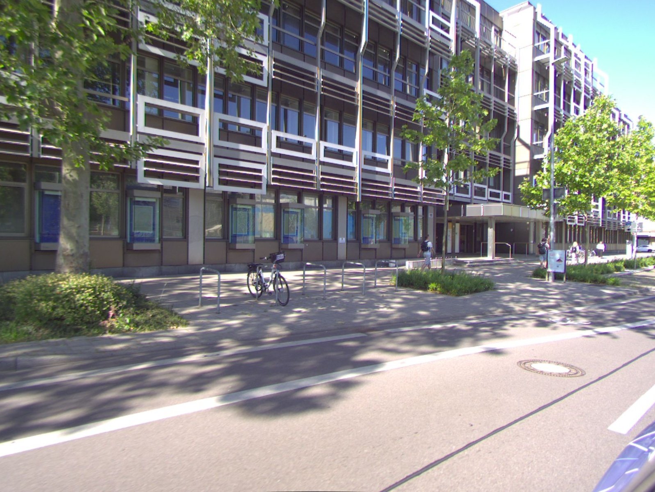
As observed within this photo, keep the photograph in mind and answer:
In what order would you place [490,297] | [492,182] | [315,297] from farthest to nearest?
1. [492,182]
2. [490,297]
3. [315,297]

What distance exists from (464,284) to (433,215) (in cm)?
1269

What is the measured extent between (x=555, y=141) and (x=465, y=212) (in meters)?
6.66

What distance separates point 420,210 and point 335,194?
725cm

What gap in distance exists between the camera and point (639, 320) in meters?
8.72

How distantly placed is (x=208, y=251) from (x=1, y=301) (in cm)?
871

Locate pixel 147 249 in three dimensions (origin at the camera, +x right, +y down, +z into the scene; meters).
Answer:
(-6.13, 0.13, 13.68)

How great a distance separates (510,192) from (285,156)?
83.7ft

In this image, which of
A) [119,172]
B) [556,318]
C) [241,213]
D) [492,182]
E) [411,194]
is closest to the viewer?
[556,318]

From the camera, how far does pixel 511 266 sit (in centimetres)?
2252

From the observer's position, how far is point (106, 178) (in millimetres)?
14411

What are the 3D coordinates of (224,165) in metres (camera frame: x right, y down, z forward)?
(-3.95, -2.99, 15.50)

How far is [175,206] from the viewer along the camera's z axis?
15615mm

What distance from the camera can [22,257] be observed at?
11.3m

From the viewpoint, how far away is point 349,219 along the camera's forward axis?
22263 mm

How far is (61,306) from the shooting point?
6.41 metres

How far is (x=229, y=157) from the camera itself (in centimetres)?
1563

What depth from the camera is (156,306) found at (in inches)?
310

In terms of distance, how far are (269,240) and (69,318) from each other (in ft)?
35.4

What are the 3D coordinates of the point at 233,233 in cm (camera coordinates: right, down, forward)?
(-371, -50, 1595)

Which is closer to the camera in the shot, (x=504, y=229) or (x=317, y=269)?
(x=317, y=269)

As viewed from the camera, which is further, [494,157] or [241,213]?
[494,157]

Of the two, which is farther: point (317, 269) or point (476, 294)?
point (317, 269)
